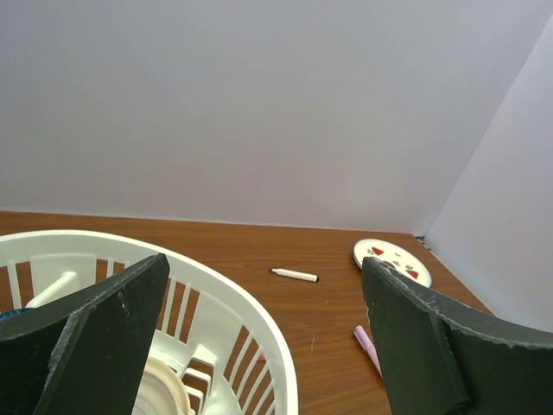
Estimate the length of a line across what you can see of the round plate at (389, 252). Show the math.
Physical span ~ 20.3 cm
Edges: (353, 248), (427, 270)
Span in the image = sqrt((427 - 353)**2 + (270 - 248)**2) = 77 px
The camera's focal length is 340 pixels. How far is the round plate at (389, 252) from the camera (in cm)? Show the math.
Depth = focal length * physical span / span in the image = 340 * 20.3 / 77 = 89.6 cm
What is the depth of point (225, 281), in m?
0.427
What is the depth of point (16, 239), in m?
0.392
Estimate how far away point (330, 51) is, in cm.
68.9
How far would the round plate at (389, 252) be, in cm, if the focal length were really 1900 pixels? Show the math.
Depth = focal length * physical span / span in the image = 1900 * 20.3 / 77 = 500.9 cm
